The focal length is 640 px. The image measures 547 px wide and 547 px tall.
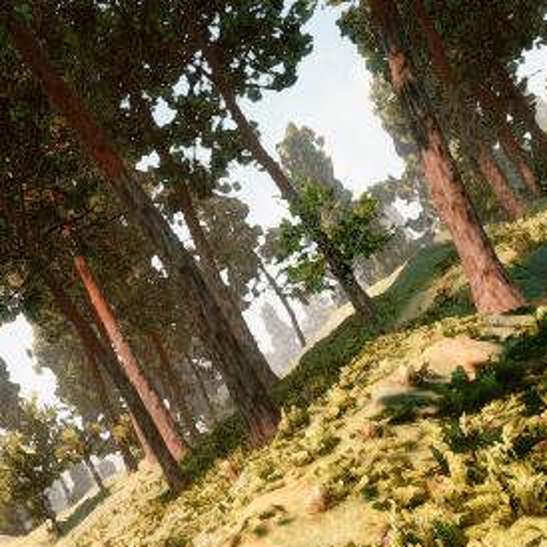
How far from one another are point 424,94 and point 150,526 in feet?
49.1

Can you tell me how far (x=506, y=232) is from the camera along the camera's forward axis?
110 feet

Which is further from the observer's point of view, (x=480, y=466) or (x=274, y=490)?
(x=274, y=490)

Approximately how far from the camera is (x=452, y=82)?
44.2m

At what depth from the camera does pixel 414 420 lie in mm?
8247

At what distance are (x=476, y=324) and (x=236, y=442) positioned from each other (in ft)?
45.9

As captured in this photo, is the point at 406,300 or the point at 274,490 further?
the point at 406,300

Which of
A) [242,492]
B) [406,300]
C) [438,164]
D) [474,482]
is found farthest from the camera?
[406,300]

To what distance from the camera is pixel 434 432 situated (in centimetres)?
750

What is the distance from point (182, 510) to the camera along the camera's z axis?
18.7 m

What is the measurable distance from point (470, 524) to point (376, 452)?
210 centimetres

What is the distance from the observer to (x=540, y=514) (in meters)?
4.51

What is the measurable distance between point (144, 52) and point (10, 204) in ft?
40.7

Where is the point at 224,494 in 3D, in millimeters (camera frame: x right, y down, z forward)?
(-1388, 6378, 17520)

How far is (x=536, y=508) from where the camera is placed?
4529 millimetres

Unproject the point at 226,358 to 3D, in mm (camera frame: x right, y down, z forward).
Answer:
(-1606, 2939, 21292)

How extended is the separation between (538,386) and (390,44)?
501 inches

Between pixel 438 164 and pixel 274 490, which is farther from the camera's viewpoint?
pixel 438 164

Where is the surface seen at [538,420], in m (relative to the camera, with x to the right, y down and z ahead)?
(2.40, 1.40, 6.05)

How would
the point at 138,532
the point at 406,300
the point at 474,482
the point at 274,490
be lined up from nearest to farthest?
1. the point at 474,482
2. the point at 274,490
3. the point at 138,532
4. the point at 406,300

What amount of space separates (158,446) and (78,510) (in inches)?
988

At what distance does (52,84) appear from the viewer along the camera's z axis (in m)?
23.0

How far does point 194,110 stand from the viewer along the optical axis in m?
37.8
